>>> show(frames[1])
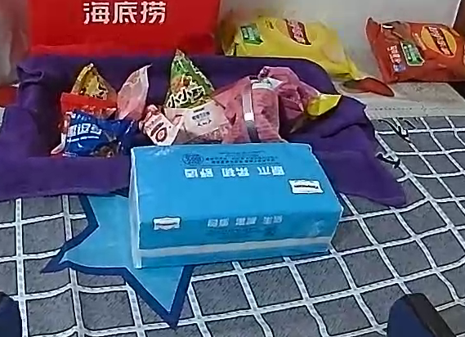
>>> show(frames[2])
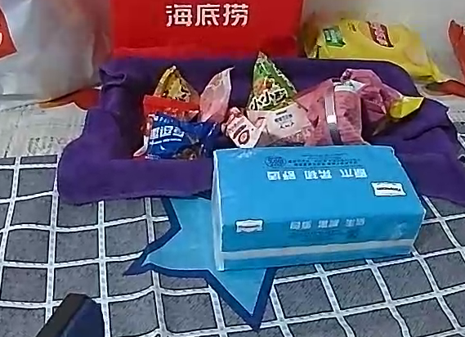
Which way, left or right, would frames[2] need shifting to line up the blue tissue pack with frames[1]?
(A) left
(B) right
(A) left
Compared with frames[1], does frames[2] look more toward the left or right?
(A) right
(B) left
(B) left
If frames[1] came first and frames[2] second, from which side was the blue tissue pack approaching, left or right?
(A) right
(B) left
(B) left
